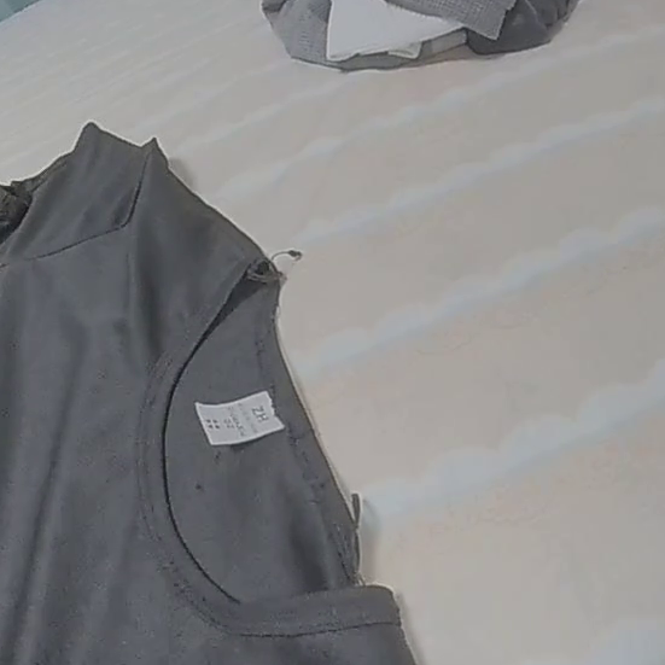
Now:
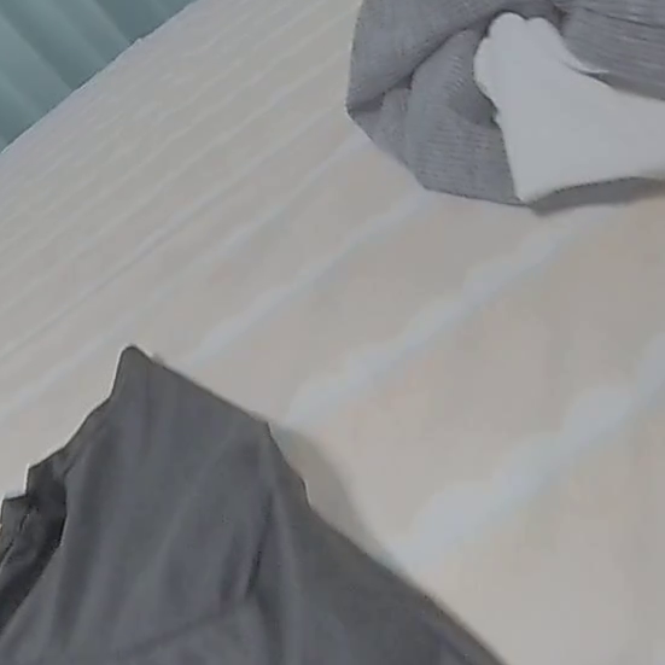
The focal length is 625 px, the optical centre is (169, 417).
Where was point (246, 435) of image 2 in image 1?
[144, 149]
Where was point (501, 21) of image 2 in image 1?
out of view
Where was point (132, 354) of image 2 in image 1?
[90, 127]
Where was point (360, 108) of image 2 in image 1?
[269, 8]
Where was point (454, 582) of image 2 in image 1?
[228, 208]
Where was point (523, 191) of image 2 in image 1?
[331, 56]
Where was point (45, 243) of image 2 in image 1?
[40, 77]
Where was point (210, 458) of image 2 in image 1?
[123, 164]
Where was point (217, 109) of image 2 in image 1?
[190, 3]
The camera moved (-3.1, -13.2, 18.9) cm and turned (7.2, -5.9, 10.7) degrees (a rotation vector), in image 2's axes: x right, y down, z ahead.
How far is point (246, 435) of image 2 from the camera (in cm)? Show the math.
In image 1: (144, 149)
Lens distortion: too large to triangulate
Depth ≈ 23.0 cm
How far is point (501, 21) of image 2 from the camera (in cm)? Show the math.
In image 1: out of view, so can't triangulate
Depth ≈ 23.2 cm
